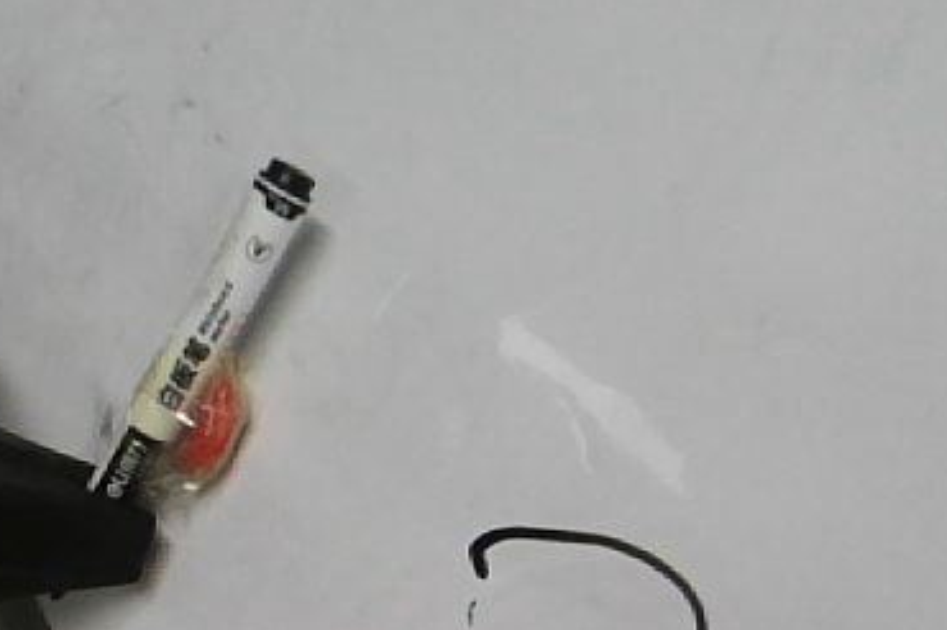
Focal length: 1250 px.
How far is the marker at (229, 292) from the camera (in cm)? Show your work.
True span ≈ 9.8 cm
Endpoints: (114, 498), (299, 170)
Span in pixels = √((299 − 114)² + (498 − 170)²) = 377 px
Depth = focal length × true span ÷ span in pixels = 1250 × 9.8 ÷ 377 = 32.5 cm
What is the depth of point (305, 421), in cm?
32.8
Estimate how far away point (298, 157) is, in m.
0.35
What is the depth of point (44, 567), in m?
0.33
